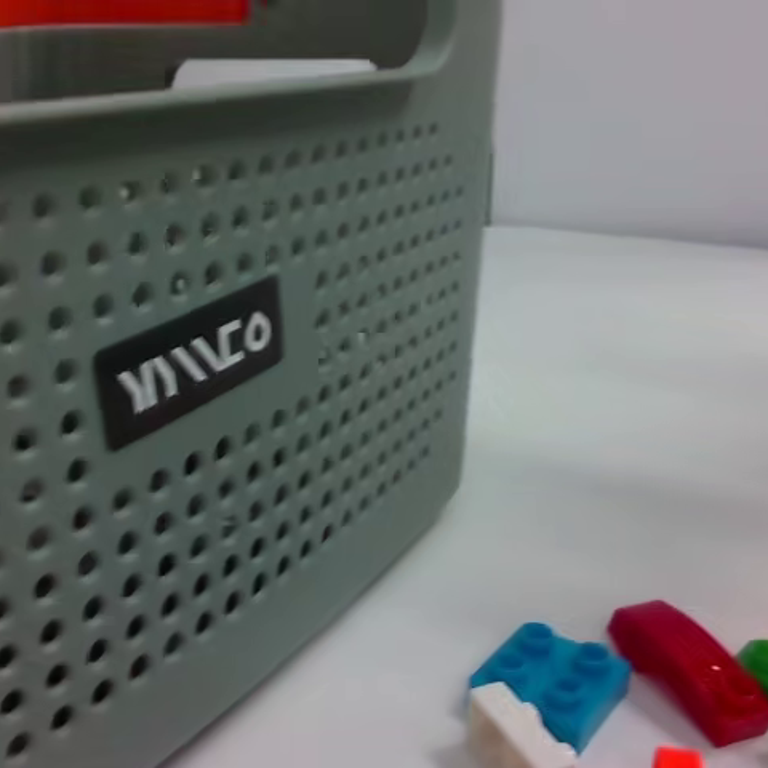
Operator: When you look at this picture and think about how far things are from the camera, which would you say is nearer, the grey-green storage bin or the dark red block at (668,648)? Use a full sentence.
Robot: Between the grey-green storage bin and the dark red block at (668,648), the one more in the foreground is the grey-green storage bin.
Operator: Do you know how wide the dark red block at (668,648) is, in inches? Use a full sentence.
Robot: The dark red block at (668,648) is roughly 0.7 inches across.
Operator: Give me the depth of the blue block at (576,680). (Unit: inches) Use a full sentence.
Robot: Along the camera's viewing axis, the blue block at (576,680) is 9.9 inches out.
